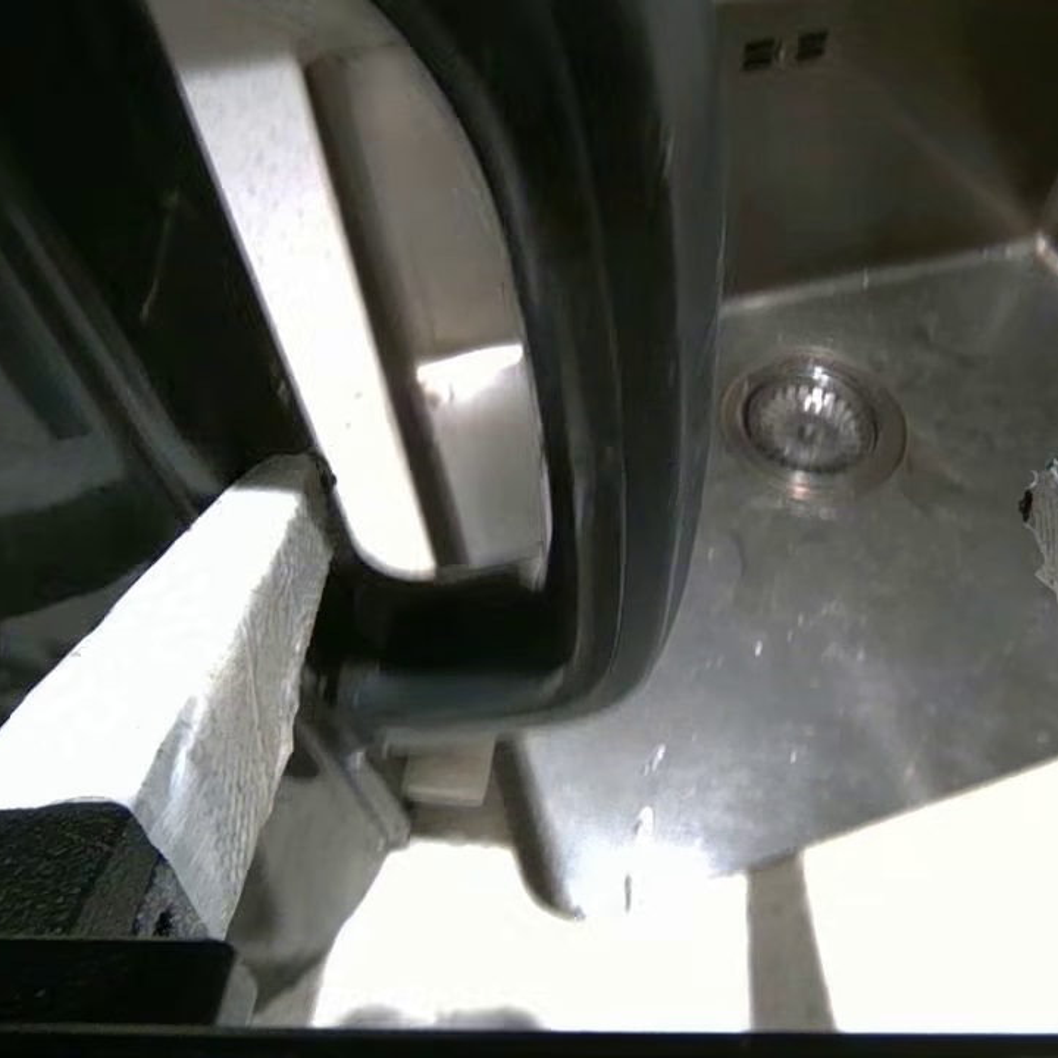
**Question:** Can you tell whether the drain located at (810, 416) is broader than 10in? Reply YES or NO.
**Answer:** NO

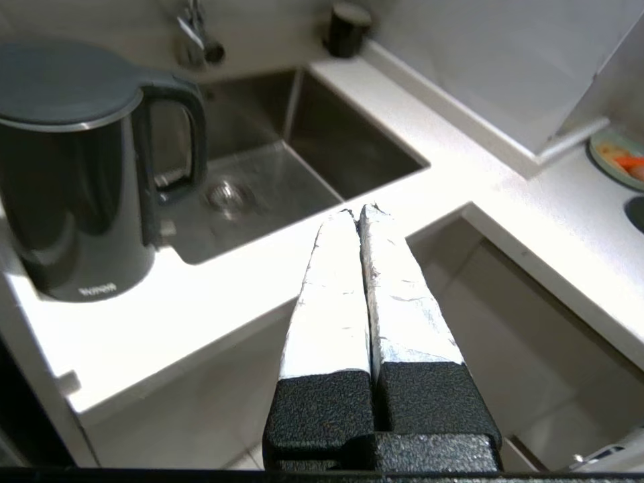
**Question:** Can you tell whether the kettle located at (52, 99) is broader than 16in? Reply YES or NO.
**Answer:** NO

